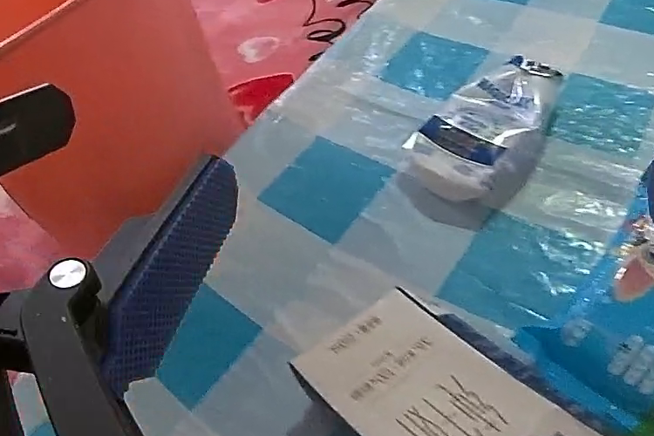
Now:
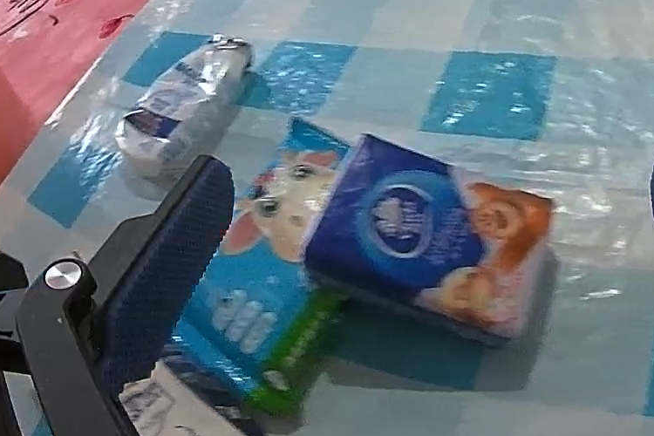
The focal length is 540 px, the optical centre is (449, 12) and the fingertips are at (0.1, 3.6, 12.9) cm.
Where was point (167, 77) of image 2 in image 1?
[467, 93]
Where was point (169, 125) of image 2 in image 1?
[492, 150]
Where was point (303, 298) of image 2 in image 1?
out of view
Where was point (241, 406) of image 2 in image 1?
out of view
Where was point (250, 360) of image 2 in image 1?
[647, 400]
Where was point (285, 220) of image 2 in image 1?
out of view
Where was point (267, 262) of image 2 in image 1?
out of view
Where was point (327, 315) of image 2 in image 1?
out of view
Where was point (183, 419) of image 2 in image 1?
out of view
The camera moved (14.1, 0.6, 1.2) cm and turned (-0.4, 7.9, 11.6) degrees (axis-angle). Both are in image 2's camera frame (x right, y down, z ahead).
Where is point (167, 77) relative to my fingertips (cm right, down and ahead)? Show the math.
Same point in image 1: (467, 93)
Lens distortion: too large to triangulate
Depth by eye ≈ 27.6 cm
Right of the camera ≈ -16.0 cm
Down from the camera ≈ 3.7 cm
From the fingertips = (right, down, depth) - fingertips = (-16.0, 3.7, 27.6) - (0.1, 3.6, 12.9) = (-16.1, 0.1, 14.7) cm
Between the fingers? no
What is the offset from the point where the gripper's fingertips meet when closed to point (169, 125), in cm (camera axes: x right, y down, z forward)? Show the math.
Same point in image 1: (492, 150)
Lens distortion: too large to triangulate
Depth by eye ≈ 24.4 cm
Right of the camera ≈ -14.2 cm
Down from the camera ≈ 5.7 cm
From the fingertips = (right, down, depth) - fingertips = (-14.2, 5.7, 24.4) - (0.1, 3.6, 12.9) = (-14.3, 2.1, 11.5) cm
Between the fingers? no
